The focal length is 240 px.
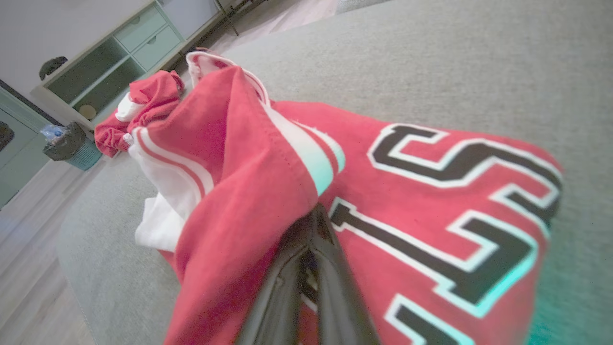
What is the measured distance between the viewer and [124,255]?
20.5cm

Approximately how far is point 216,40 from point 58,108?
1.379 meters

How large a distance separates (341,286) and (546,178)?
69 mm

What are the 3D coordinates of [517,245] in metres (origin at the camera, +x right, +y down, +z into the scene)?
(0.058, 0.015, 0.063)

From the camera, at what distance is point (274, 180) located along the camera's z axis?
0.255 feet

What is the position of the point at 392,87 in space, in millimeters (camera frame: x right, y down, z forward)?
(57, -69, 156)

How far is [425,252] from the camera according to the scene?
0.073 meters

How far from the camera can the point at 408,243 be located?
0.252 feet

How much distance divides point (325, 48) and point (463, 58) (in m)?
0.141

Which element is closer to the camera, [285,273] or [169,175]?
[285,273]

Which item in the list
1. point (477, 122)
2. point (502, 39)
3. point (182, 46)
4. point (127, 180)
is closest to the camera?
point (477, 122)

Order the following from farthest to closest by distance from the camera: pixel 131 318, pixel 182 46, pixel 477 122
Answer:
pixel 182 46, pixel 131 318, pixel 477 122

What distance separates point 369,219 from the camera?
88 millimetres

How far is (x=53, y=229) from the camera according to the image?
4.092 ft

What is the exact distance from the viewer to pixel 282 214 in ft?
0.254

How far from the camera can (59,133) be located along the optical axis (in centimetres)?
140.4

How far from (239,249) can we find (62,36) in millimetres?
2417

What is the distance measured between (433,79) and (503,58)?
3.8cm

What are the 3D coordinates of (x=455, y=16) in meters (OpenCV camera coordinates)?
(0.117, -0.138, 0.179)

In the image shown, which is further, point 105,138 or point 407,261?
point 105,138

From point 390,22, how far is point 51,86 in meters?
2.118

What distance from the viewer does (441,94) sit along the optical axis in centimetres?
13.4

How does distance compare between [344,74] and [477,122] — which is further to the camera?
[344,74]
